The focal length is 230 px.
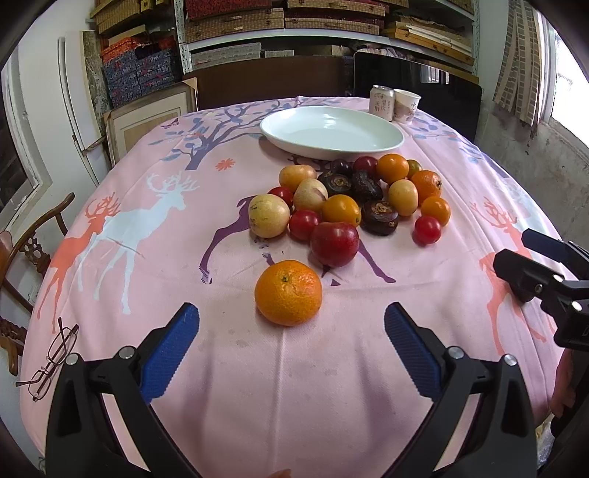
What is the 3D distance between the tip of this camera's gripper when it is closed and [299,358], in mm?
49

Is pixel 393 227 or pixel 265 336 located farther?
pixel 393 227

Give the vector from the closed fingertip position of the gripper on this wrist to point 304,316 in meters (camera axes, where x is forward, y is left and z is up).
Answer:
(0.014, -0.009, -0.014)

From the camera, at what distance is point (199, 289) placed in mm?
184

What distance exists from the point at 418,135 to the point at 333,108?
0.203m

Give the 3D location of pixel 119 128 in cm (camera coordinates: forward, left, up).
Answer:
(95.0, 104.6, 69.1)

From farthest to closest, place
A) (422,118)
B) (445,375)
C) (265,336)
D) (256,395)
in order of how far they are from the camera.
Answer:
(422,118), (265,336), (256,395), (445,375)

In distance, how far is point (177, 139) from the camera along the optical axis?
442 millimetres

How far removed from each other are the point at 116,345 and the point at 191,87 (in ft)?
4.160

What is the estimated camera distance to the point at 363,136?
1.278 feet

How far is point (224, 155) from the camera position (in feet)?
1.158

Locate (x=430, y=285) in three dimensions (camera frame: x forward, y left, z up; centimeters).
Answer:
(17.5, -12.6, -3.9)

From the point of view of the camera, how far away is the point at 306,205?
21.8 centimetres

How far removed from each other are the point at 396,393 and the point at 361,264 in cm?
11.6

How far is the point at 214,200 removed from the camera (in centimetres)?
27.1

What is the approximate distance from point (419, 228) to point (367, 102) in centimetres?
59.7

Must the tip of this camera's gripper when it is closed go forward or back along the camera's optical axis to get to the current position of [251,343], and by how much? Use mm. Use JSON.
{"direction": "forward", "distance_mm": 22}

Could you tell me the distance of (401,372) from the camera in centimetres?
12.8

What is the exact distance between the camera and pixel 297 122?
42.2 cm

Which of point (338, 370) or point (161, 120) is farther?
point (161, 120)

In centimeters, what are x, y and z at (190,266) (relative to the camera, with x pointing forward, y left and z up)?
(20.2, 9.6, -2.3)

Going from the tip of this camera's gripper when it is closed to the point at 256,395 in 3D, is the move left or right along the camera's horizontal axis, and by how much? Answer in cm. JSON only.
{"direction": "left", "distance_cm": 2.3}

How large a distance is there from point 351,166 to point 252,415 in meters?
0.300

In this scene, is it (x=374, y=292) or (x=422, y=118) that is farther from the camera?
(x=422, y=118)

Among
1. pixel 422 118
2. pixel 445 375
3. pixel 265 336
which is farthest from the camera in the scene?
pixel 422 118

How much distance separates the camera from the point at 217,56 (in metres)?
0.889

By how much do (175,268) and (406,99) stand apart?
1.932ft
